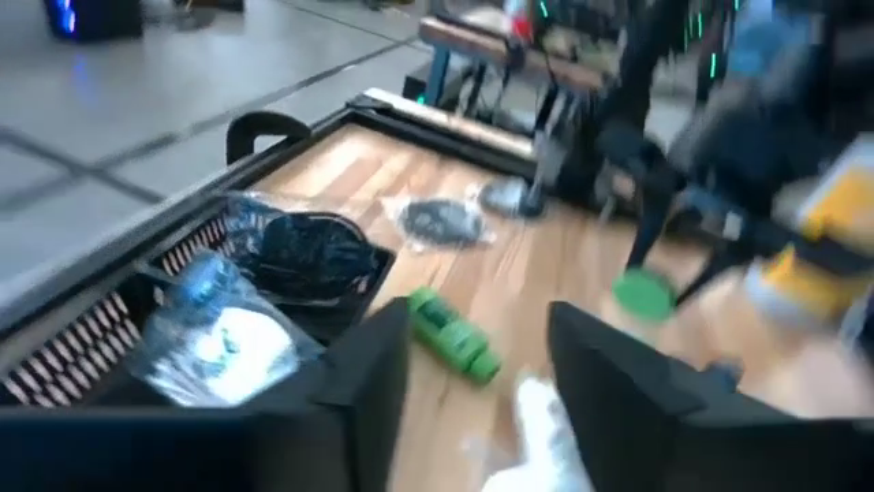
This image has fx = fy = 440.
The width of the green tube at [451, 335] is 3.7 cm.
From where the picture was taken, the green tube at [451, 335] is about 37.0 cm away.
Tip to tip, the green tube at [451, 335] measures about 9.7 cm.
